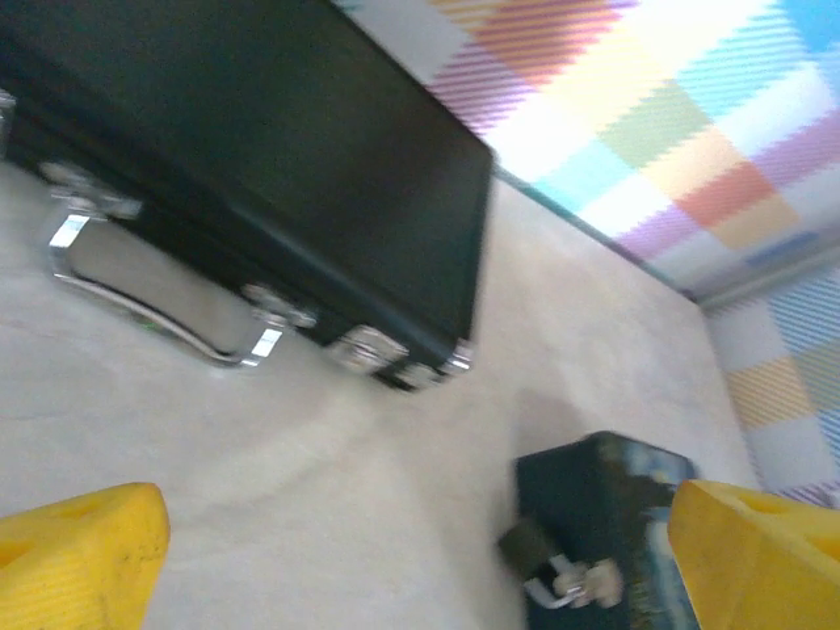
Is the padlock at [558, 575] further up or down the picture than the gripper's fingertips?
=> down
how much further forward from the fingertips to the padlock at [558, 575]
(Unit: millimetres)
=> 132 millimetres
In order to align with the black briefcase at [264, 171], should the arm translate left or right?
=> left
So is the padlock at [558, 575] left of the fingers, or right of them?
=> right
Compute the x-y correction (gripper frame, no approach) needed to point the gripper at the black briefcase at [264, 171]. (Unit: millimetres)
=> 69 millimetres left and 28 millimetres up
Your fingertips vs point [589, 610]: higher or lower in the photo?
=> higher
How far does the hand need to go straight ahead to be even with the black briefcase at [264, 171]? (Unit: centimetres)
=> 17.6 centimetres
